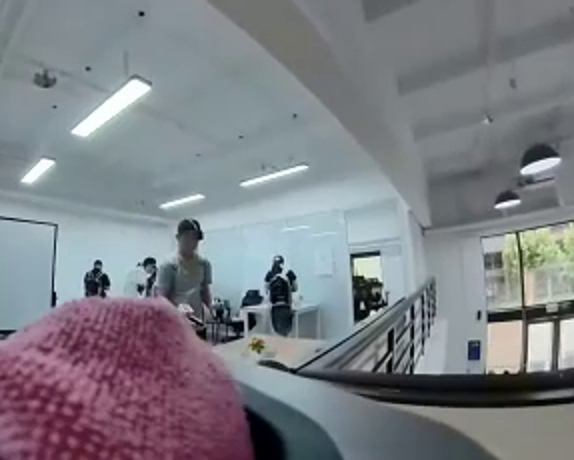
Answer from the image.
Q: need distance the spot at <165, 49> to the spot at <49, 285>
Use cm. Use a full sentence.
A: Measured in 3D, the distance from the spot at <165, 49> to the spot at <49, 285> is 267.3 cm.
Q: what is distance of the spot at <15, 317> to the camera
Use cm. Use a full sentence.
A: The camera is separated from the spot at <15, 317> by 154.6 cm.
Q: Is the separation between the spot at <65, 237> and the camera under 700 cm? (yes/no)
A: yes
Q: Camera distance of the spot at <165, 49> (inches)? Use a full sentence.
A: Seen from the camera, the spot at <165, 49> lies at a depth of 107.7 in.
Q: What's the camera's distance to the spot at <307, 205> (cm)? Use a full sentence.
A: The camera is separated from the spot at <307, 205> by 584.9 cm.
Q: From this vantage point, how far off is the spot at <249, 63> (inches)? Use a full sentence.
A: The distance from the camera to the spot at <249, 63> is 129.4 in.
